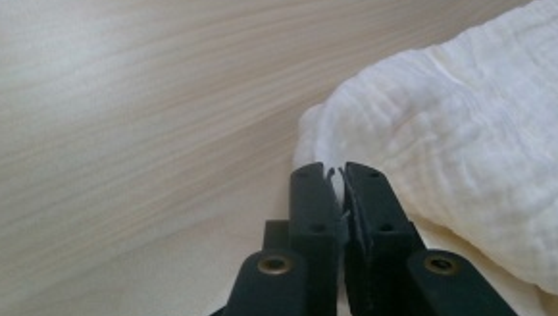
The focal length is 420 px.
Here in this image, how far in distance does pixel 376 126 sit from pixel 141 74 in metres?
0.124

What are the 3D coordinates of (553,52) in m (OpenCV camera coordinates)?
(0.130, -0.050, 0.194)

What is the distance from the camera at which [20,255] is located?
0.143 meters

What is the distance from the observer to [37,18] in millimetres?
226

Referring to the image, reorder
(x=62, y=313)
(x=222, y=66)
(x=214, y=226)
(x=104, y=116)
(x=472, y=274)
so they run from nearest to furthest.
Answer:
(x=472, y=274), (x=62, y=313), (x=214, y=226), (x=104, y=116), (x=222, y=66)

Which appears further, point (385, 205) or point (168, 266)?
point (168, 266)

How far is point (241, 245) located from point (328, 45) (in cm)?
16.1

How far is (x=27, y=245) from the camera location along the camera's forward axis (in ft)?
0.478

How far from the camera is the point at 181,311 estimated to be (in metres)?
0.142

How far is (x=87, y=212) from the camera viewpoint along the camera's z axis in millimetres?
158

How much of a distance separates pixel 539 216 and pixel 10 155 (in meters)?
0.198

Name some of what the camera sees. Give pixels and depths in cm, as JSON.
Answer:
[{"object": "fabric", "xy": [503, 133], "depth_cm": 15.9}]

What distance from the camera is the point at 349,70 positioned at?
0.851 ft

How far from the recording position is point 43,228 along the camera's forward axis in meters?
0.151

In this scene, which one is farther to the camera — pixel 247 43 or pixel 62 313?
pixel 247 43

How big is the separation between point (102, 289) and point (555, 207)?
0.157 metres

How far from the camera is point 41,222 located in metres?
0.152

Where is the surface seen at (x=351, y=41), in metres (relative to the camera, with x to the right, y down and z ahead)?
(0.049, -0.078, 0.283)
